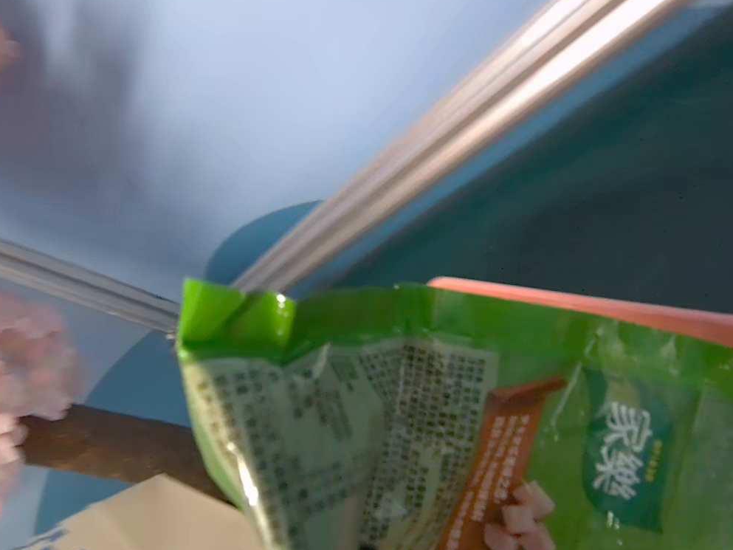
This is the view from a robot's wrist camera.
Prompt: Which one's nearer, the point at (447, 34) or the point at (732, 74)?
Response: point at (732, 74)

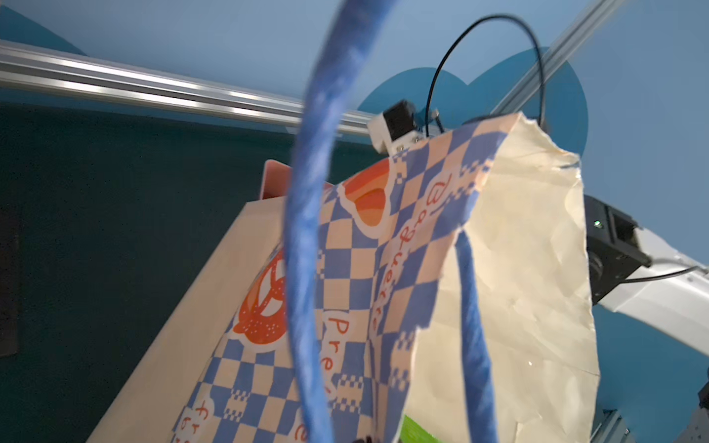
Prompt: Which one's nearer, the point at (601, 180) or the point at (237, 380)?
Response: point at (237, 380)

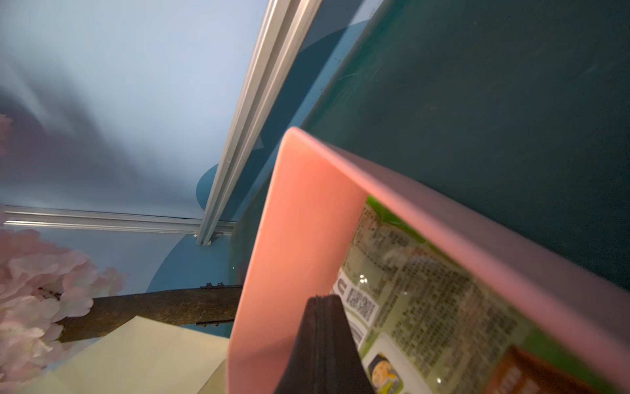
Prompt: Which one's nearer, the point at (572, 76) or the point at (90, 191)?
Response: point at (572, 76)

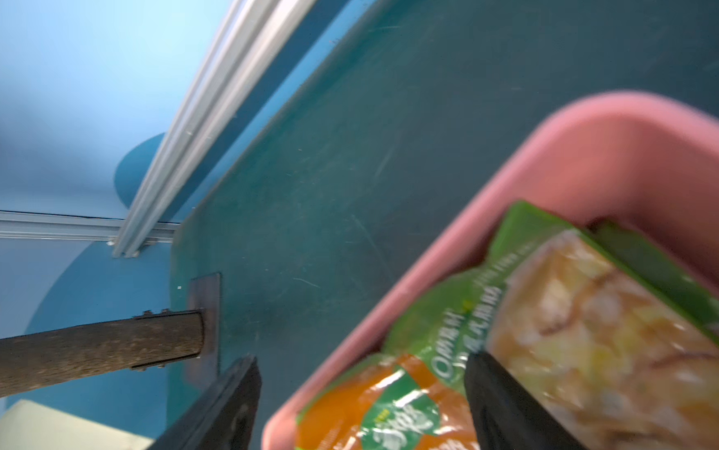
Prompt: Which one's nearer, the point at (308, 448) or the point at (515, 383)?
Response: point at (515, 383)

